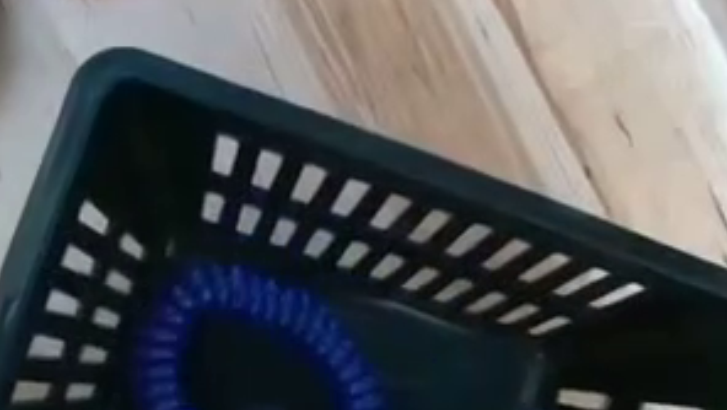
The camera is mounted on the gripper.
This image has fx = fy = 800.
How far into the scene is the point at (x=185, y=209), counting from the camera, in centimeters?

14.5 cm

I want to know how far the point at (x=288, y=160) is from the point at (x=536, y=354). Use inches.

2.9 in

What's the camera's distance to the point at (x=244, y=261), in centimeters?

15.9 cm

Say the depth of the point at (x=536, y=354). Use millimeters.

165 mm

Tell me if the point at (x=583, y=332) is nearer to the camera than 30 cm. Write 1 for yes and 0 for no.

1

